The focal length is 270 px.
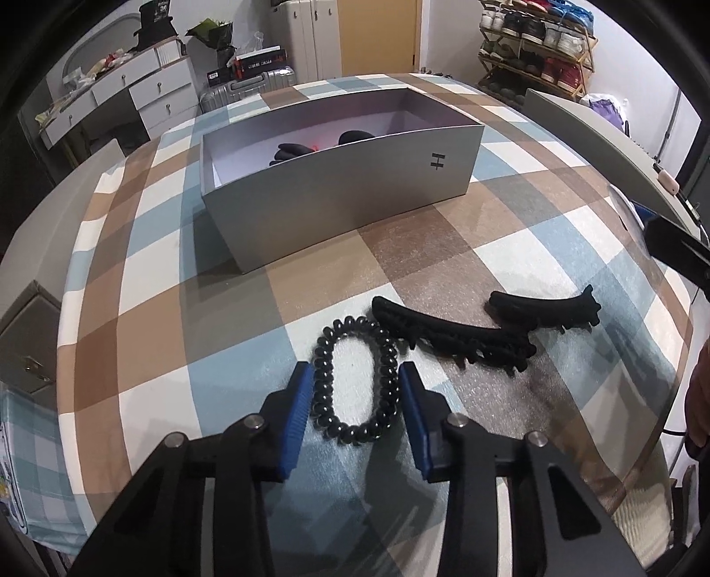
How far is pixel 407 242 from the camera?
17.1cm

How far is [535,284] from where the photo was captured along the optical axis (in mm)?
153

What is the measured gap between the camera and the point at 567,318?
13.4cm

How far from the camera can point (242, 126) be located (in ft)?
0.528

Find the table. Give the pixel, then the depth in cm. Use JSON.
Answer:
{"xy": [146, 284], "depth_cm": 16.2}

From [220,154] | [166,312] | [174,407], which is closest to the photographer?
[174,407]

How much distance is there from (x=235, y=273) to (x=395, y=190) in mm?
115

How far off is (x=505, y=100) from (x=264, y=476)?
1.796 metres

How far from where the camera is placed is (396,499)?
0.098 meters

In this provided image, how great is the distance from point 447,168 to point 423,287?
0.290 feet

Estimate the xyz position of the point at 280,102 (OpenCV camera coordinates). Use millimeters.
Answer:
(-118, -317, 335)

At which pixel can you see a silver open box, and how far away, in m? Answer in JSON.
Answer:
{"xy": [341, 191], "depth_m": 0.146}

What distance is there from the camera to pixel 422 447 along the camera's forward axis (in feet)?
0.236

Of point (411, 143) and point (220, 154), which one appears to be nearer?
point (411, 143)

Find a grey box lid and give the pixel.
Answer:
(590, 133)

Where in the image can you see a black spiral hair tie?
(354, 377)

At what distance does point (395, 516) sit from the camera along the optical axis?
9.4 centimetres

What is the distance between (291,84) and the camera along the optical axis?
0.980 metres

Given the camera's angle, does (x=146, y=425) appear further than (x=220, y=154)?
No

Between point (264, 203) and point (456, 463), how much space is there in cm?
13.8

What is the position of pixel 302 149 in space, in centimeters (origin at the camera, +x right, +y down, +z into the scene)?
(-3.2, -9.3, 14.5)
